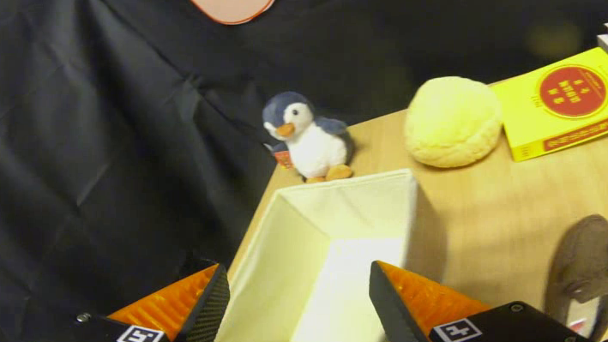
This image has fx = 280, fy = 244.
Pixel <245, 227> sits deeper in the scene than the yellow ball near <452, 121>, by 66.6 cm.
Along the camera's viewing axis, the penguin toy near <306, 135> is 50.4 cm out.
The depth at the open storage box near <340, 211> is 35.2 cm.
In the real scene, the penguin toy near <306, 135> and the yellow ball near <452, 121> are separated by 25.8 cm, point to point.
Pixel <329, 35> has a depth from the camera of 58.3 cm.
Comparing pixel <291, 315> and pixel <404, 73>, the more distant object is pixel <404, 73>.
Between pixel <122, 215> and pixel <519, 141>, the one closer to the camera is pixel <519, 141>.
